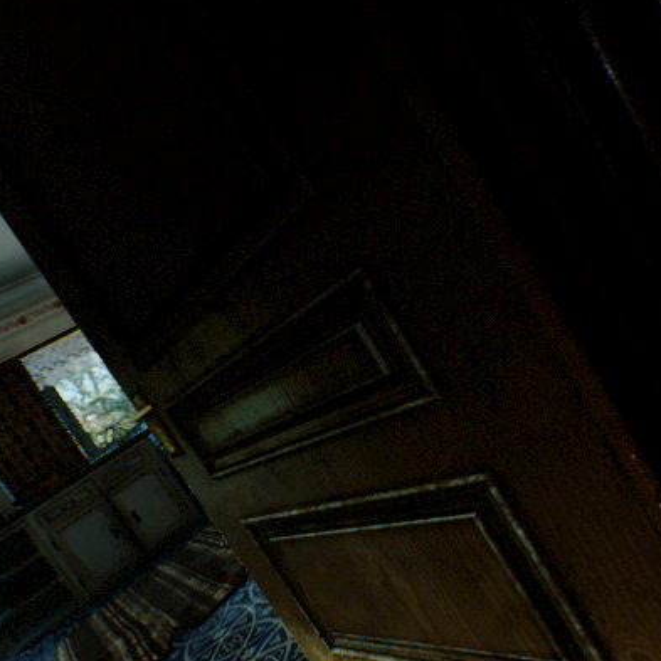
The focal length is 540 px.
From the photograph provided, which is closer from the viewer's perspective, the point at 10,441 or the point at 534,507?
the point at 534,507

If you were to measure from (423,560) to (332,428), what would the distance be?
324mm

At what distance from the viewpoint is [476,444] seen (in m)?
0.84

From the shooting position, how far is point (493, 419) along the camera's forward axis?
80 cm

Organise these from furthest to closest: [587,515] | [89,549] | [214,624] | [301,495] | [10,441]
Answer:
[10,441]
[89,549]
[214,624]
[301,495]
[587,515]

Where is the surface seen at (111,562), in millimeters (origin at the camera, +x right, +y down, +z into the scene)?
(-2086, 2227, 4872)

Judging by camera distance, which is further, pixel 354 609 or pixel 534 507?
pixel 354 609

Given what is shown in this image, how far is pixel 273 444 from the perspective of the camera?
3.99 ft

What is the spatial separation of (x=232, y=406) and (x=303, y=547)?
1.36 feet

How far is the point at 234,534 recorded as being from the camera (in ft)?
5.09

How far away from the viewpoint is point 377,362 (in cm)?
89

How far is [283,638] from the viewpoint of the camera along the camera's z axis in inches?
87.0

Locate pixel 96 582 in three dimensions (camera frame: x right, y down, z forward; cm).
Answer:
(-219, 238, 476)

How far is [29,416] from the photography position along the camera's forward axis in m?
5.47

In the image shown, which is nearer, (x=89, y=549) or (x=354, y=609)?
(x=354, y=609)

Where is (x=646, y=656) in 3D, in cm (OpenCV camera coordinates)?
(50, 52, 80)

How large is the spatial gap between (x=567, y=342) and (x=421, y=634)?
0.80m

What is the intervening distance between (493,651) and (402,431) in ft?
1.68

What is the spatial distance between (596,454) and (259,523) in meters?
0.97

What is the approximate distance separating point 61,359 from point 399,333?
602cm

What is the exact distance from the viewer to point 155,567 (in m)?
4.65

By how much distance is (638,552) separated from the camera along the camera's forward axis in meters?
0.74

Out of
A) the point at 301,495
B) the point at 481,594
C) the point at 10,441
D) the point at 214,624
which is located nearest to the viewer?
the point at 481,594
